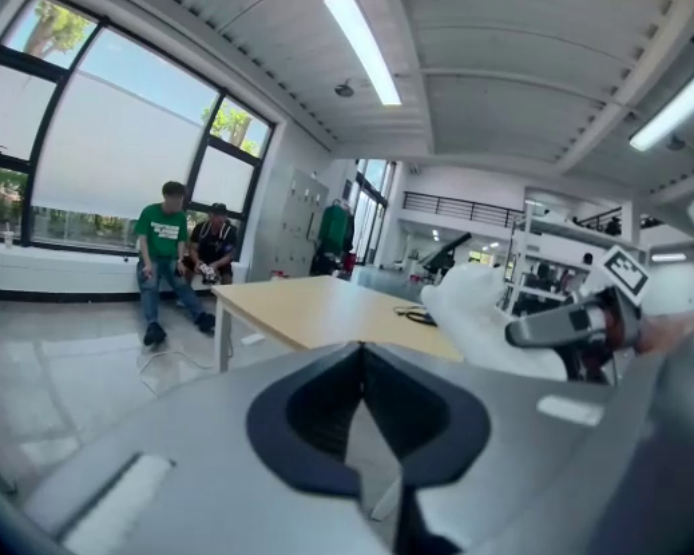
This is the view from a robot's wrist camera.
distance from camera to pixel 336,150? Roughly is fine.
approx. 11 ft
distance from camera to pixel 214,173? Roughly is fine.
approx. 7 ft
distance from camera to pixel 282,92? Roughly is fine.
approx. 6 ft
distance from camera to pixel 310,193? Roughly is fine.
approx. 9 ft
distance from camera to pixel 538,155? Roughly is fine.
approx. 6 ft
distance from camera to pixel 232,161? Roughly is fine.
approx. 7 ft
Say how far the soap dish @ 482,313 is from pixel 232,161. Roughly is fine.
approx. 10 ft
Is the soap dish @ 482,313 out past 1.1 ft from the camera? Return a boolean.
false
